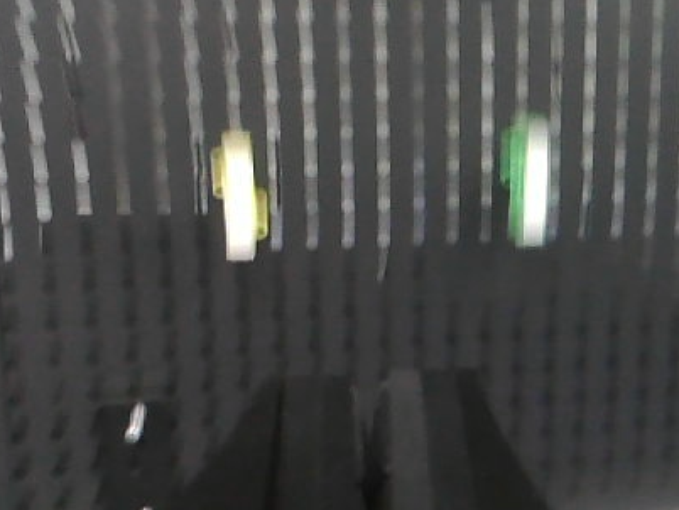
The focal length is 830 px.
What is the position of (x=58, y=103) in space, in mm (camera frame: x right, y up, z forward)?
(-115, 62, 343)

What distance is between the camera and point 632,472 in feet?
1.362

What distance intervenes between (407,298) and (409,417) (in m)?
0.280

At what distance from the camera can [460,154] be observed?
36.9 cm

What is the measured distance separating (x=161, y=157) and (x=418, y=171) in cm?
11.1

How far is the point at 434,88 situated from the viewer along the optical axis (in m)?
0.362

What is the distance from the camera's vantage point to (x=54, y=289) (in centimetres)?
35.9

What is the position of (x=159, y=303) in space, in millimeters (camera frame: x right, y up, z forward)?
(-78, -21, 366)

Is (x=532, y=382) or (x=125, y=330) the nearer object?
(x=125, y=330)

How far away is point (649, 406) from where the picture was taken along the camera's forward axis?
40.9 centimetres

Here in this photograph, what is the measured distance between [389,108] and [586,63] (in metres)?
0.092

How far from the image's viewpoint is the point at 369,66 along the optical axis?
356 mm

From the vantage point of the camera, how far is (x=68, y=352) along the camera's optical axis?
36.5 cm

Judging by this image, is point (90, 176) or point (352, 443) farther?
point (90, 176)

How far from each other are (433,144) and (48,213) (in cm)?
16.7

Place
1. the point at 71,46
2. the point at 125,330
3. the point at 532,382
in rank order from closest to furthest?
1. the point at 71,46
2. the point at 125,330
3. the point at 532,382

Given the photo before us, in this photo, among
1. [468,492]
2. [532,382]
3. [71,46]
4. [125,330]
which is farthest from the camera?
[532,382]

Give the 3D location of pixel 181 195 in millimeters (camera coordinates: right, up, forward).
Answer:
(-67, 26, 357)

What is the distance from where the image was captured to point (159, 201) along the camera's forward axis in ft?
1.170

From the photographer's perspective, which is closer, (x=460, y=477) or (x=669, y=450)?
(x=460, y=477)

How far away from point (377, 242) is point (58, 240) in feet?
0.447

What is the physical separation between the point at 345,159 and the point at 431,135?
0.131 ft

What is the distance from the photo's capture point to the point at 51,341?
36.3cm
